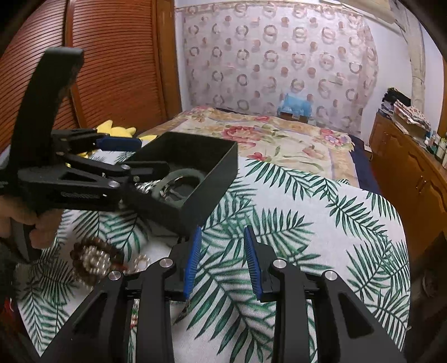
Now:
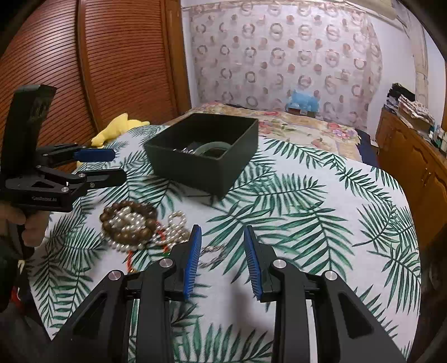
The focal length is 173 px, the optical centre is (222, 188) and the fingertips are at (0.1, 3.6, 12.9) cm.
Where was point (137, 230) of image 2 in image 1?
[103, 275]
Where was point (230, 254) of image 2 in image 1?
[195, 309]
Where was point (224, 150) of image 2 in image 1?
[196, 182]
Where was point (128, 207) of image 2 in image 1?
[94, 247]
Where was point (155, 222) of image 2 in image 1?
[120, 266]
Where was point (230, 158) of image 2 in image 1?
[202, 193]
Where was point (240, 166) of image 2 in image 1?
[213, 200]
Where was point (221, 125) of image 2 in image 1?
[196, 148]
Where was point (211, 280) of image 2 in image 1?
[175, 333]
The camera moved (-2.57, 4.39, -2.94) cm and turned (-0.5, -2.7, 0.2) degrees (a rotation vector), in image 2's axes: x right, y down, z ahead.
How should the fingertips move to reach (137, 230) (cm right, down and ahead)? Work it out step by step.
Match in image 1: (103, 275)
Lens distortion: too large to triangulate
Depth: about 16.3 cm
Right of the camera: about -9.0 cm
Down from the camera: about 4.4 cm
Offset = (right, down, depth) - fingertips = (-9.0, 4.4, 16.3) - (0.1, 3.6, 12.9) = (-9.1, 0.8, 3.4) cm
Would closing now pinch that exact spot? no
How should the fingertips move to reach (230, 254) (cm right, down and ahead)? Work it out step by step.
Match in image 1: (195, 309)
Lens distortion: too large to triangulate
Depth: about 15.6 cm
Right of the camera: about 0.8 cm
Down from the camera: about 6.3 cm
Offset = (right, down, depth) - fingertips = (0.8, 6.3, 15.6) - (0.1, 3.6, 12.9) = (0.7, 2.7, 2.7) cm
Would closing now pinch that exact spot? no
